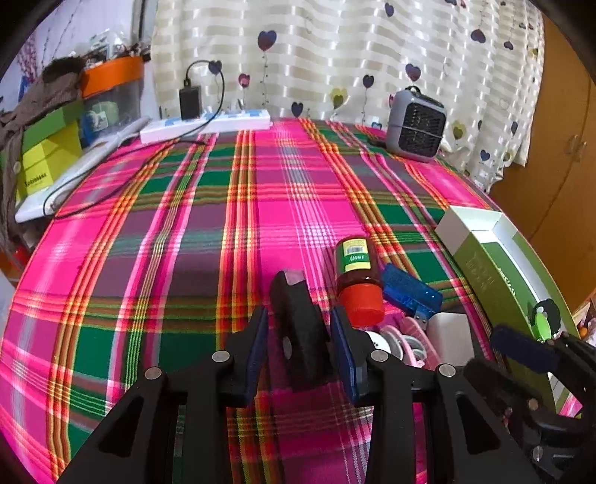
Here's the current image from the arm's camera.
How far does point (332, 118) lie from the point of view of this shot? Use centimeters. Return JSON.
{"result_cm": 59.7}
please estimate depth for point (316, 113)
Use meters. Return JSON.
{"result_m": 0.592}
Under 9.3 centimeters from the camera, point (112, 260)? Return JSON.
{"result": false}
